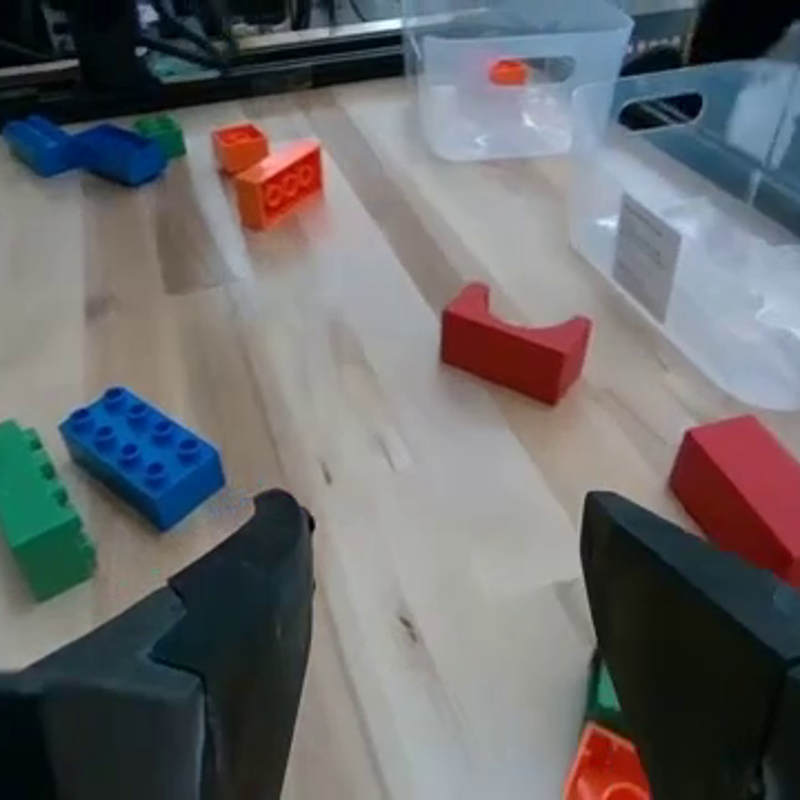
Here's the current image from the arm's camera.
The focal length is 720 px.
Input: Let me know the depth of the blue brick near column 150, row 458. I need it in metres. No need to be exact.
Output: 0.28m
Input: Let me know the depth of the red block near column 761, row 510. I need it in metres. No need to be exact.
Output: 0.24m
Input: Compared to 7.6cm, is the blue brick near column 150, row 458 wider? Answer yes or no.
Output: no
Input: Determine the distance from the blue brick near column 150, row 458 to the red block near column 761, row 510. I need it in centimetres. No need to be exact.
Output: 22cm
